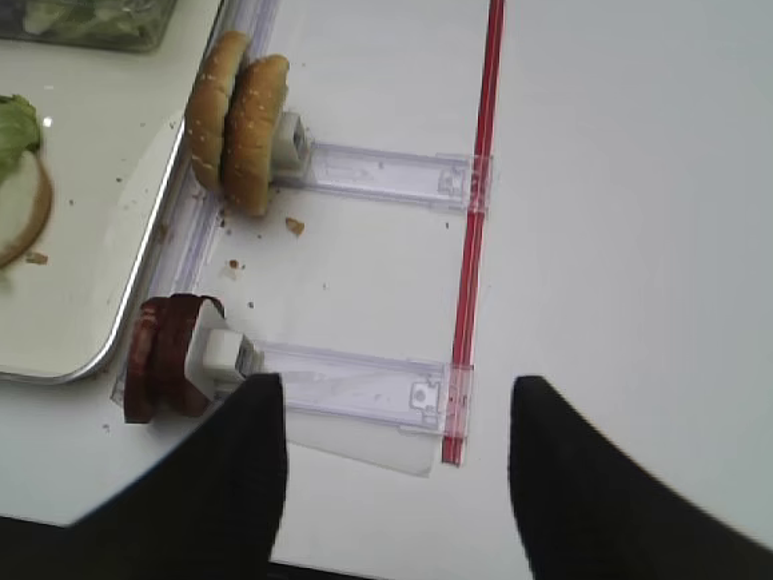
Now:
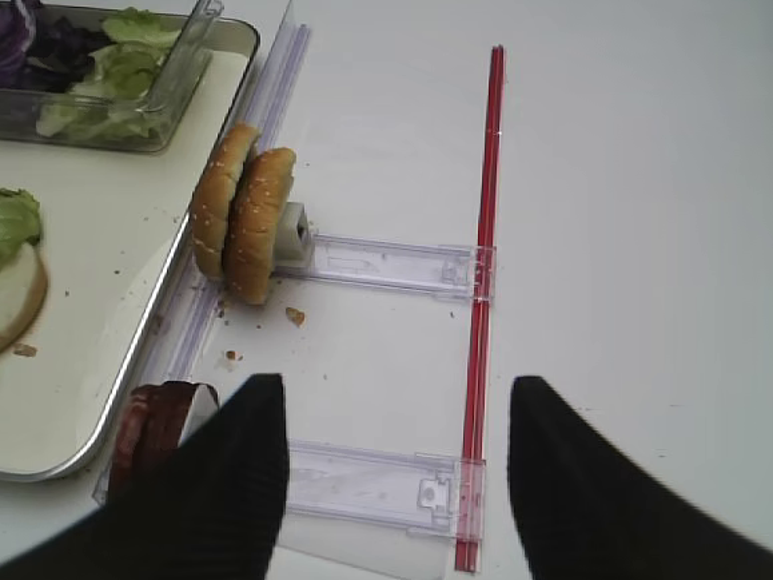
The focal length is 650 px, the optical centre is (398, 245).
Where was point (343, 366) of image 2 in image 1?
[341, 276]
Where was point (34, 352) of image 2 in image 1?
[45, 259]
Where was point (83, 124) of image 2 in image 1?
[71, 22]
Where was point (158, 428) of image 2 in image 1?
[166, 341]
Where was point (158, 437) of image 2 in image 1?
[167, 348]
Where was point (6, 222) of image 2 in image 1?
[4, 130]
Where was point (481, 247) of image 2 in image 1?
[478, 156]
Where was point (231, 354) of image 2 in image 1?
[234, 263]
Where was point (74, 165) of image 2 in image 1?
[65, 65]
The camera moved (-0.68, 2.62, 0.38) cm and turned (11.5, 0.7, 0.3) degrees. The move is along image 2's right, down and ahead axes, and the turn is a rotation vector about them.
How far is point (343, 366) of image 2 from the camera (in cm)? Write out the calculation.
Same point in image 1: (341, 276)
Lens distortion: small
With the camera's turn undone = (341, 276) rotated by (-11.5, -0.7, -0.3) degrees = (332, 410)
Parallax in y = 410 - 366 = 44 px
Pixels from centre = 410 - 245 = 165 px
Depth = (focal length * move down - pixels from centre * move ahead) / parallax = (650 * 2.62 - 165 * 0.38) / 44 = (1703 - 62.7) / 44 = 1640.3 / 44 = 37.3 cm
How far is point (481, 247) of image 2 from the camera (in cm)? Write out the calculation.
Same point in image 1: (478, 156)
Lens distortion: small
With the camera's turn undone = (478, 156) rotated by (-11.5, -0.7, -0.3) degrees = (469, 287)
Parallax in y = 287 - 247 = 40 px
Pixels from centre = 287 - 245 = 42 px
Depth = (focal length * move down - pixels from centre * move ahead) / parallax = (650 * 2.62 - 42 * 0.38) / 40 = (1703 - 15.96) / 40 = 1687.04 / 40 = 42.2 cm
